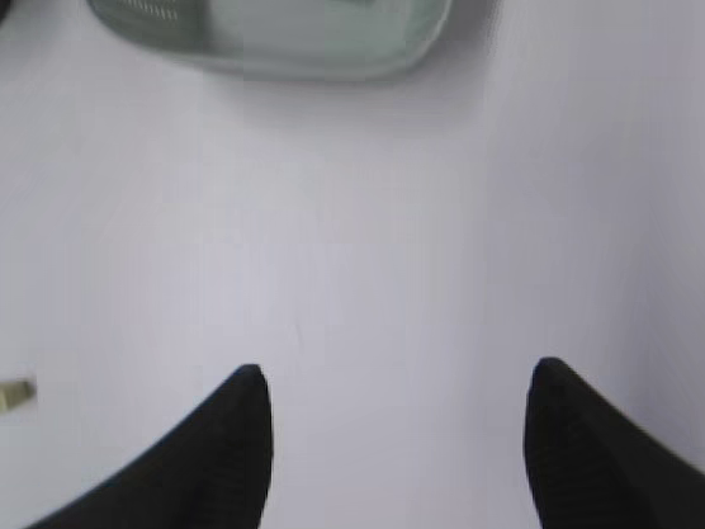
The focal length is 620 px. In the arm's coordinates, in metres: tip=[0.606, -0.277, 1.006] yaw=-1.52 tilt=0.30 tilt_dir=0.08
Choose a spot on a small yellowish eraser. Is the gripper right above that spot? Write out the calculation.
Small yellowish eraser: at (15, 392)
Spot straight below the gripper: (399, 276)
Gap right in the image ≈ -0.206 m
Gap up in the image ≈ -0.060 m
Image right, in the arm's axes = (cos(yaw), sin(yaw)) = (cos(-1.52), sin(-1.52)) = (0.051, -0.999)
Image up, in the arm's axes = (-sin(yaw), cos(yaw)) = (0.999, 0.051)
Move = gap right * image right + gap up * image up = -0.206 * (0.051, -0.999) + (-0.060) * (0.999, 0.051) = (-0.070, 0.203) m
Target = tip + move = (0.606, -0.277) + (-0.070, 0.203) = (0.536, -0.074) m
Distance to move = sqrt((-0.070)^2 + 0.203^2) = 0.215 m
Lined up (within 0.02 m)? 0.215 >= 0.02, so no
